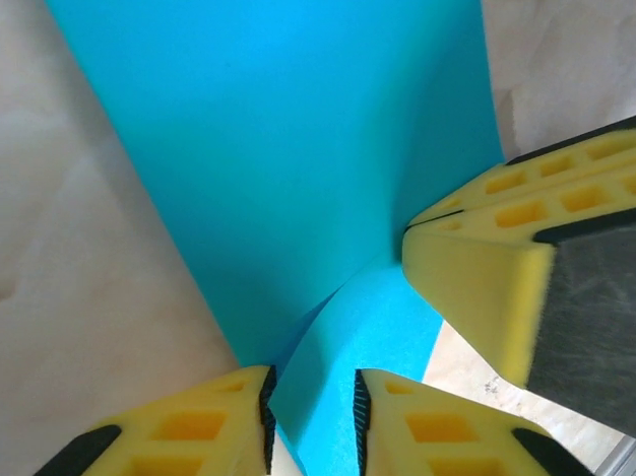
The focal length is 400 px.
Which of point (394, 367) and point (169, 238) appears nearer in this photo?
point (169, 238)

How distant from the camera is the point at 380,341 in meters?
0.115

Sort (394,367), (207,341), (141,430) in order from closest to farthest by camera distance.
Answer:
1. (141,430)
2. (207,341)
3. (394,367)

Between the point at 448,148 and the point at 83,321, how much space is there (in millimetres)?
96

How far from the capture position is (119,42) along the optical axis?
6.5 centimetres

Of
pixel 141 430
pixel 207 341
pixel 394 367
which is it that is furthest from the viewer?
pixel 394 367

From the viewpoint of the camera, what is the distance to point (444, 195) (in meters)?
0.113

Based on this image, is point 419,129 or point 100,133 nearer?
point 100,133

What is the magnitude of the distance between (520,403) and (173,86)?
0.587 ft

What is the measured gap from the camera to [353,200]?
98mm

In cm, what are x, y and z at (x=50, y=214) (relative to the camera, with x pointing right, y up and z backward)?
(-4.6, 0.4, -6.8)

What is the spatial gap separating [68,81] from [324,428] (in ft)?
0.336

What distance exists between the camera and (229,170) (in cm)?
8.1

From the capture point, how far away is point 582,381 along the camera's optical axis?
8.0 centimetres

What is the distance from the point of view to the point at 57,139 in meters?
0.065

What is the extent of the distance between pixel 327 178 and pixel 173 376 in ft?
0.184

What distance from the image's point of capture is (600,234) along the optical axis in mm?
67

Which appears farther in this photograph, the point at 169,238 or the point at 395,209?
the point at 395,209

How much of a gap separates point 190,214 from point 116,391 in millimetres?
40

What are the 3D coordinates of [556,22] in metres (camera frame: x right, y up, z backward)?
(0.071, 0.064, -0.119)

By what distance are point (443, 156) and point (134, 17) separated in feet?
0.260

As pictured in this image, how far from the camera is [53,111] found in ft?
0.210

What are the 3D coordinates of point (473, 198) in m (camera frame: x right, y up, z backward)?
(0.040, 0.010, -0.102)
